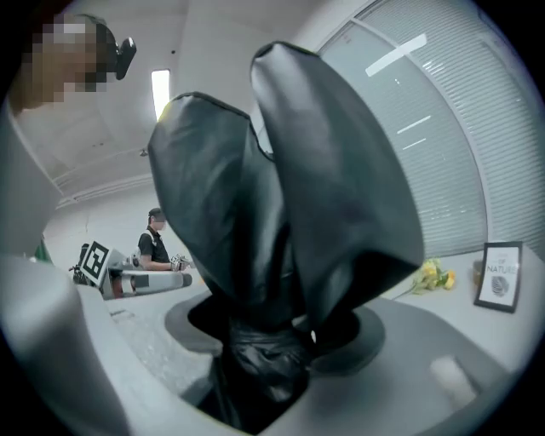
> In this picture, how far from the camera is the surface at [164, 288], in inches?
Depth: 5.5 inches.
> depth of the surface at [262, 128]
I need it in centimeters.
The depth is 150.3 centimeters.
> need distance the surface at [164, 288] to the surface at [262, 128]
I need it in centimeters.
Estimated: 187.6 centimeters.
